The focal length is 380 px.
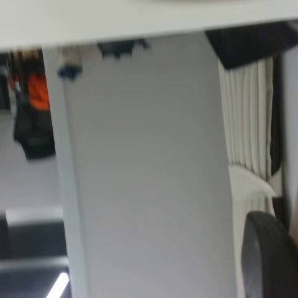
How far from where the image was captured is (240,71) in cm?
121.0

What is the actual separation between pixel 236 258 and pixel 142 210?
396 mm

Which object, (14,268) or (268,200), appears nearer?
(268,200)

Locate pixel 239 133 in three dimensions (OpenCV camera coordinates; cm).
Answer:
(29.7, -5.2, 125.8)

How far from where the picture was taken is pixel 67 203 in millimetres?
1487

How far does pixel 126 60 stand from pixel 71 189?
0.54m

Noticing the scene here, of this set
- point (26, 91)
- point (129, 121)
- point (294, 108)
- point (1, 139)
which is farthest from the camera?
point (1, 139)

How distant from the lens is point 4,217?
431.4 cm

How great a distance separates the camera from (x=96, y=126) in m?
1.43

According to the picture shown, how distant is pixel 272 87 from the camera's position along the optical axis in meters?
1.17

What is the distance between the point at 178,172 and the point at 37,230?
3.27 m

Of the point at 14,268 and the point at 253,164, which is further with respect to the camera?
the point at 14,268

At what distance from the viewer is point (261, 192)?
4.088 feet

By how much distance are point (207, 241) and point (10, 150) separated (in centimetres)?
325.9

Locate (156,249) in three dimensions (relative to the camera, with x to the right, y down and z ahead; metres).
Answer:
(0.030, 0.389, 1.472)

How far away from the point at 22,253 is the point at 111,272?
3.17 metres

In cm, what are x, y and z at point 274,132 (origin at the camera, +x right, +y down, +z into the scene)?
(38.8, -5.3, 119.6)

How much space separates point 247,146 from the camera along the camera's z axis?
124.6 centimetres

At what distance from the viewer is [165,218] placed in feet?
4.75

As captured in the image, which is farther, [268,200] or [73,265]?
[73,265]

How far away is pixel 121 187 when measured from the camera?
1.45 meters

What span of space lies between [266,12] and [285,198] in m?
0.83

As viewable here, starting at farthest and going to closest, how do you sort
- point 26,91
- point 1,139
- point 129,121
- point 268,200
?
point 1,139 → point 26,91 → point 129,121 → point 268,200
